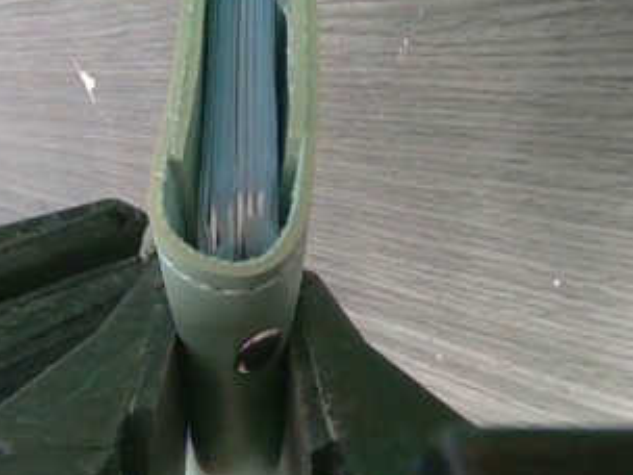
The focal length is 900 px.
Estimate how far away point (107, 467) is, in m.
0.075
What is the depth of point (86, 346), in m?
0.106
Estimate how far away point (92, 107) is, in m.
0.397
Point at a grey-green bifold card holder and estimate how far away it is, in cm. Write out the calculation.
Position in the image: (232, 176)
Edges: (152, 240), (302, 249)
Size in the image = sqrt((302 - 152)^2 + (249 - 240)^2) = 150 px
Physical size ≈ 1.7 cm
Distance from the camera = focal length * physical size / size in the image = 900 * 1.7 / 150 = 10.2 cm
